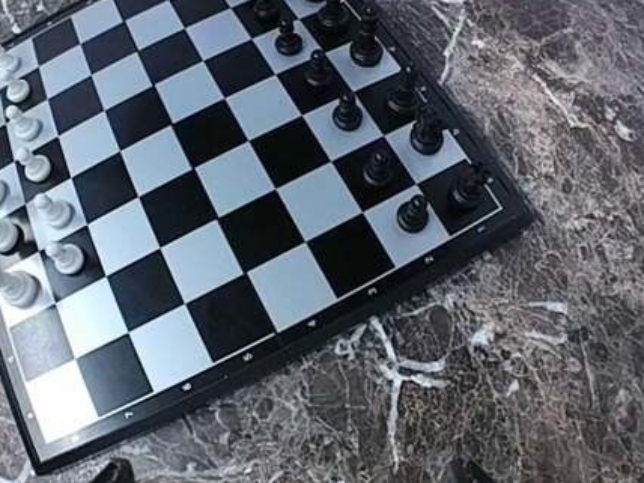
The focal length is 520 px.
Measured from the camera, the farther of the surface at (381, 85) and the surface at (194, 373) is the surface at (381, 85).
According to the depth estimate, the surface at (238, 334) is 23 cm from the camera.
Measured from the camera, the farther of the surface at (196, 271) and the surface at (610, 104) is the surface at (610, 104).
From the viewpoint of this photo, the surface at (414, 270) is 24 cm away.
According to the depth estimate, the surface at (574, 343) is 25 cm from the camera.
